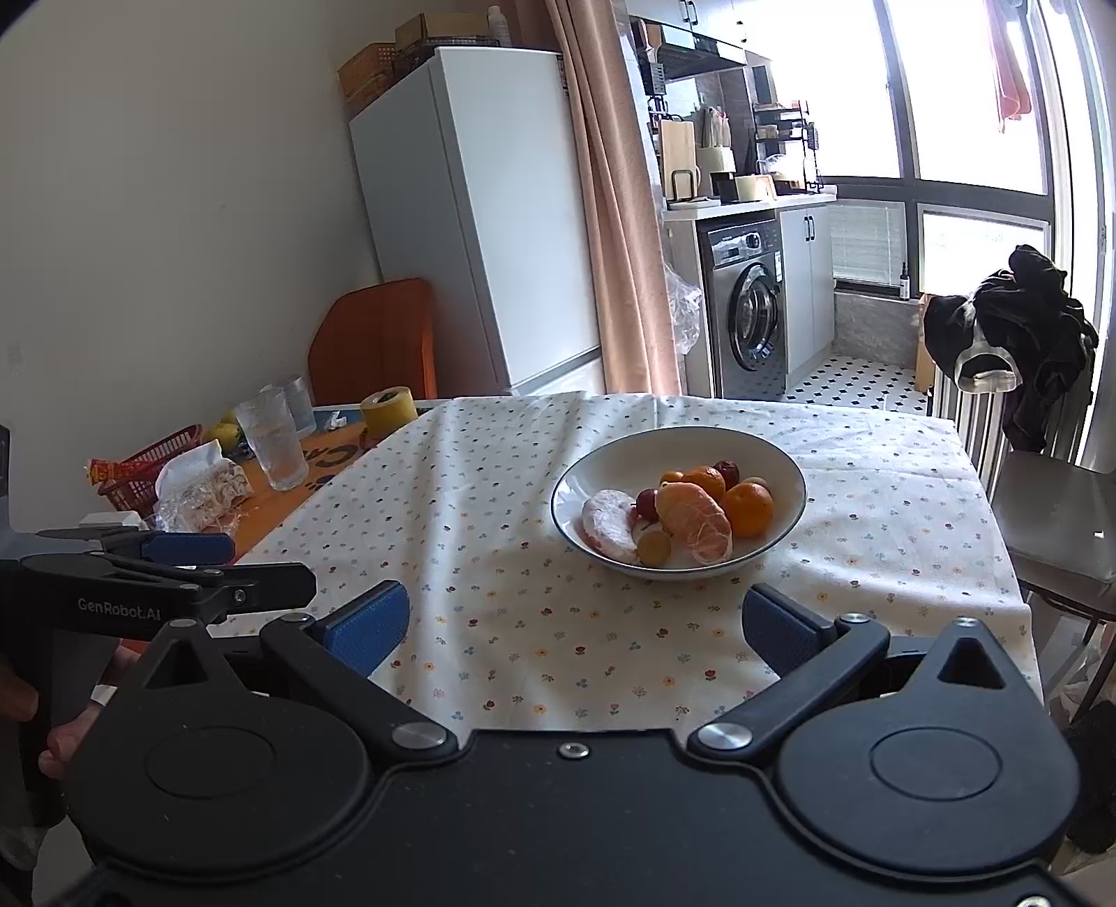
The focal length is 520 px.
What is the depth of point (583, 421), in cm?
61.8
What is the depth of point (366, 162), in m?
1.249
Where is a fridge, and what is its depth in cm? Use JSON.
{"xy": [466, 155], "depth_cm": 100.4}
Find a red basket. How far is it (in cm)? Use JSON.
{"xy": [133, 492], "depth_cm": 59.9}
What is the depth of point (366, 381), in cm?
134.2
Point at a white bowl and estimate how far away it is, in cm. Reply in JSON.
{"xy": [629, 464], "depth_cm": 48.9}
